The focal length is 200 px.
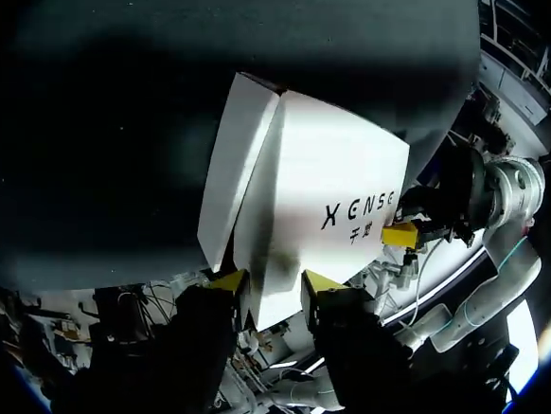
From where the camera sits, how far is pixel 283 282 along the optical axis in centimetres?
12.8

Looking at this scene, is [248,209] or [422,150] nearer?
[248,209]

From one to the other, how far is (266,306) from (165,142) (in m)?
0.12

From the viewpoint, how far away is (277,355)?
13.939 ft

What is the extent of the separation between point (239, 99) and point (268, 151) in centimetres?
3.2

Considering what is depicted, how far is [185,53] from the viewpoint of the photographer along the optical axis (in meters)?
0.07

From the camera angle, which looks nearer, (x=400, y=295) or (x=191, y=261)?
(x=191, y=261)

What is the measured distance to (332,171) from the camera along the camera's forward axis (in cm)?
11.0

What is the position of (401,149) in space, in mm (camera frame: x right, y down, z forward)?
(133, -59, 173)

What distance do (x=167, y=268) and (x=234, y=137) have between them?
0.555ft

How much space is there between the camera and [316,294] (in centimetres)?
8.8

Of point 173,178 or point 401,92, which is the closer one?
point 173,178

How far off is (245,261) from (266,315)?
4.7cm

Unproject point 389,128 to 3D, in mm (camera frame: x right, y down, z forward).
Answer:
(148, -101, 215)

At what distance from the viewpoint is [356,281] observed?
5.678 feet

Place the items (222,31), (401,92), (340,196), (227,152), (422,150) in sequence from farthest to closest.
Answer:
(422,150)
(401,92)
(340,196)
(227,152)
(222,31)

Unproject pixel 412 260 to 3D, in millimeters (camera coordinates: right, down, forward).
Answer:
(1005, 403, 1189)

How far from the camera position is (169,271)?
0.20m

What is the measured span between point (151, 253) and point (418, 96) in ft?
1.24

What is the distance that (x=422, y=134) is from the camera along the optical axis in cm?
30.1

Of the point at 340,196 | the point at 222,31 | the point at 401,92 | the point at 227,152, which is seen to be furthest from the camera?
the point at 401,92

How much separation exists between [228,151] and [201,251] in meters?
0.14

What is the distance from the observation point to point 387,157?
0.15 meters
